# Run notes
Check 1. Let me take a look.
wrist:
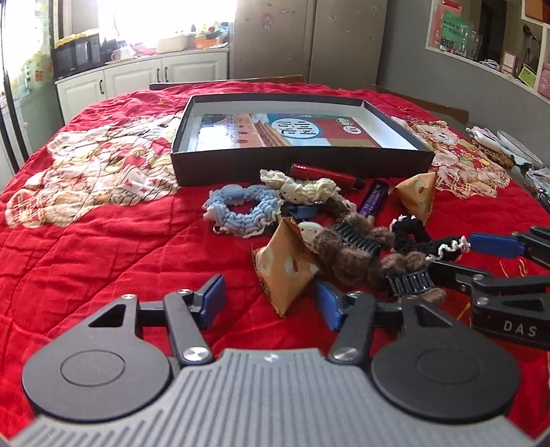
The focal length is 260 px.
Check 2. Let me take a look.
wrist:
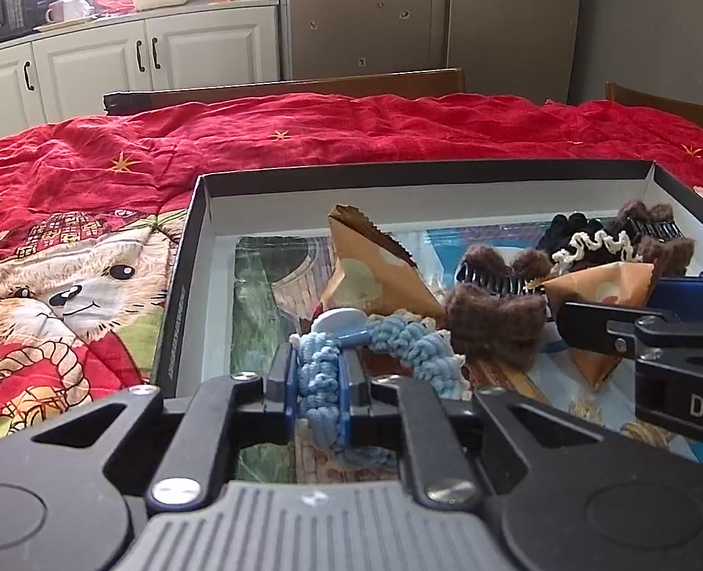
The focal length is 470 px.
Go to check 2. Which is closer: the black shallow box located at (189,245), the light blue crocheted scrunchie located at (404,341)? light blue crocheted scrunchie
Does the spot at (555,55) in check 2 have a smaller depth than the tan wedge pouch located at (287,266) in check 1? no
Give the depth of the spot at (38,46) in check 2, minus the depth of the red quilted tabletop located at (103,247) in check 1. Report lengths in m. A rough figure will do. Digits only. 1.04
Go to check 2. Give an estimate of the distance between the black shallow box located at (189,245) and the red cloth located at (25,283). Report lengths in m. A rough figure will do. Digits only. 0.12
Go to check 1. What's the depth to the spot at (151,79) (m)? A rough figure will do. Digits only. 1.44
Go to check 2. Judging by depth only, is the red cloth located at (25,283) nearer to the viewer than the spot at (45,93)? yes
